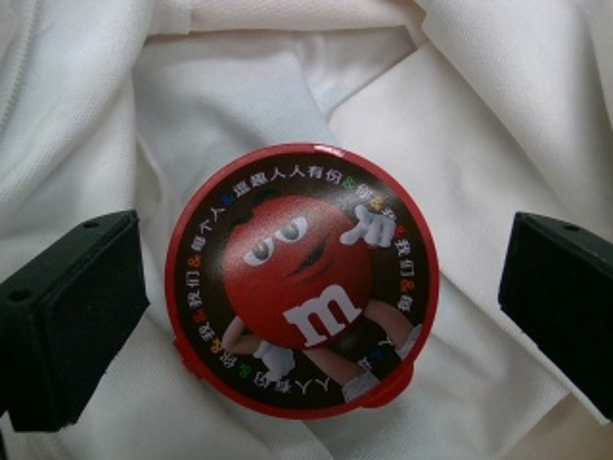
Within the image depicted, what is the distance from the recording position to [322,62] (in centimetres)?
18.0

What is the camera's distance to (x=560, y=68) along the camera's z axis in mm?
154

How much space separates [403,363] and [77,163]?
0.106 meters

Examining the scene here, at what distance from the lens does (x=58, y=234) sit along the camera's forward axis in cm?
11.9

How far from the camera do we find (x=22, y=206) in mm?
114

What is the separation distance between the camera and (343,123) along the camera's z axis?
17.7 centimetres

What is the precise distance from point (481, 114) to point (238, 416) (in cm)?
15.0

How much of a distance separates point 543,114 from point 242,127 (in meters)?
0.114

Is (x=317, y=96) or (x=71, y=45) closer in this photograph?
(x=71, y=45)

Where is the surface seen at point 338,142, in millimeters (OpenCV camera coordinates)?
(13, -37, 176)

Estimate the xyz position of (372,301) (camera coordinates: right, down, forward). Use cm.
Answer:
(1.5, 1.6, 9.4)

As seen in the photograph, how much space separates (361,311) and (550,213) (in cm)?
12.3

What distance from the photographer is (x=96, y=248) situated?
0.076 m

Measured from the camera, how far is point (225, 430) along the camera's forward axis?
10.6 centimetres

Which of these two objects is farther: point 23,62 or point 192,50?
point 192,50

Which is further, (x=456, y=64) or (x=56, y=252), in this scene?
(x=456, y=64)

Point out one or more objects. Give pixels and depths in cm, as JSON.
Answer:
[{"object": "round red-rimmed candy tin", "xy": [301, 280], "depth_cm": 9.5}]

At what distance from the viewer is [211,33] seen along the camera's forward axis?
0.169 meters
